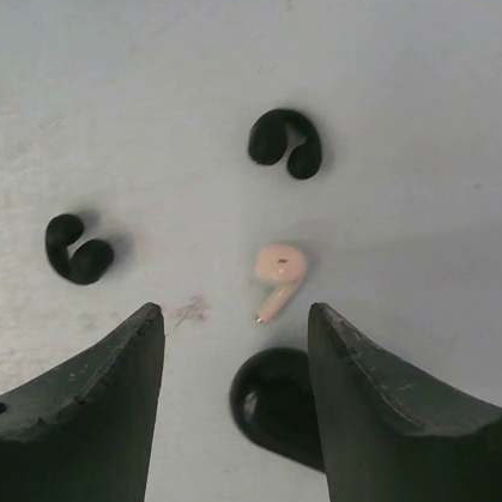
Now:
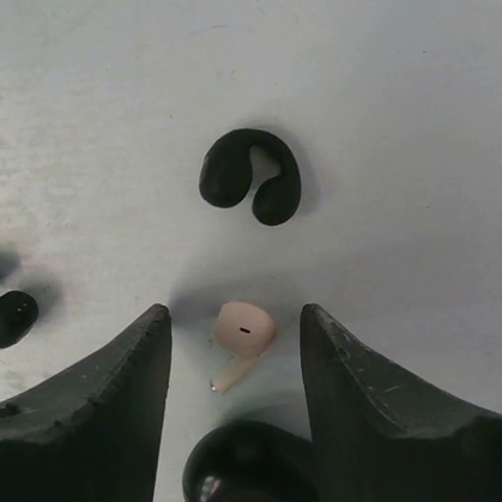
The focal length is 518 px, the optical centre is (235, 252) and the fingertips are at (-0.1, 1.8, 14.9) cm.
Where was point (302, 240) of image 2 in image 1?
[326, 190]
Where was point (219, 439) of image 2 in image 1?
[261, 362]
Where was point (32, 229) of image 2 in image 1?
[112, 190]
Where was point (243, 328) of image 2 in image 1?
[281, 260]
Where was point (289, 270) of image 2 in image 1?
[317, 214]
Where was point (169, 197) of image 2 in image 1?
[222, 162]
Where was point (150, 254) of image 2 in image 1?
[205, 208]
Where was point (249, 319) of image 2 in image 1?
[286, 255]
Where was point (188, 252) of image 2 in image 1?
[236, 204]
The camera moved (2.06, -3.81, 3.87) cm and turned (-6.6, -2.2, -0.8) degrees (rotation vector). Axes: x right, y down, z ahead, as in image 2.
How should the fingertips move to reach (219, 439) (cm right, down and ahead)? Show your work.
Same point in image 1: (261, 362)
Lens distortion: small
Corrected for the turn = (261, 362) rotated by (6.6, 2.2, 0.8) degrees = (279, 302)
Disparity in y = 302 - 439 = -137 px
Pixels from centre = 302 - 252 = 50 px
Depth = (focal length * move down - pixels from centre * move ahead) / disparity = (518 * (-3.81) - 50 * 3.87) / (-137) = (-1973.58 - 193.5) / (-137) = -2167.08 / (-137) = 15.8 cm
Right of the camera = (x - centre x) * depth / focal length = (219 - 235) * 15.8 / 518 = -0.5 cm
Down from the camera = (y - centre y) * depth / focal length = (439 - 252) * 15.8 / 518 = 5.7 cm
Offset = (right, down, depth) - fingertips = (-0.5, 5.7, 15.8) - (-0.1, 1.8, 14.9) = (-0.4, 3.9, 0.9) cm
Would closing now pinch that exact spot? no
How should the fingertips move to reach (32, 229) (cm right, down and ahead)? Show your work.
Same point in image 1: (112, 190)
Lens distortion: small
Corrected for the turn = (112, 190) rotated by (6.6, 2.2, 0.8) degrees = (132, 128)
Disparity in y = 128 - 229 = -101 px
Pixels from centre = 128 - 252 = -124 px
Depth = (focal length * move down - pixels from centre * move ahead) / disparity = (518 * (-3.81) - (-124) * 3.87) / (-101) = (-1973.58 - (-479.88)) / (-101) = -1493.7 / (-101) = 14.8 cm
Right of the camera = (x - centre x) * depth / focal length = (32 - 235) * 14.8 / 518 = -5.8 cm
Down from the camera = (y - centre y) * depth / focal length = (229 - 252) * 14.8 / 518 = -0.7 cm
Offset = (right, down, depth) - fingertips = (-5.8, -0.7, 14.8) - (-0.1, 1.8, 14.9) = (-5.7, -2.5, -0.1) cm
Would closing now pinch that exact spot? no
